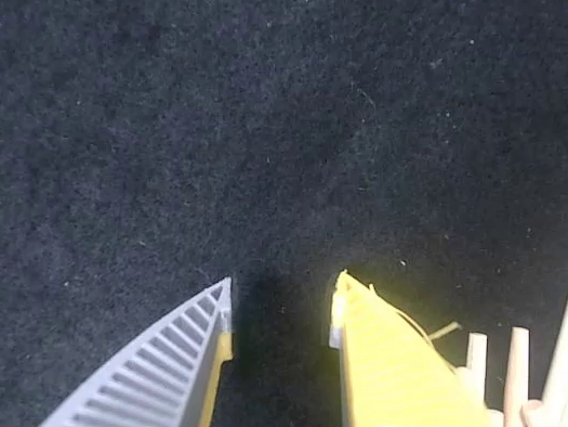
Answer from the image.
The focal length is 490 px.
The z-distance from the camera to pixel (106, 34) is 0.137 m.
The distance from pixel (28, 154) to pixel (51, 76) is 0.022 m.
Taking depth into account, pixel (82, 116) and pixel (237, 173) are 0.045 m apart.
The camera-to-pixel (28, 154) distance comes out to 0.137 m.
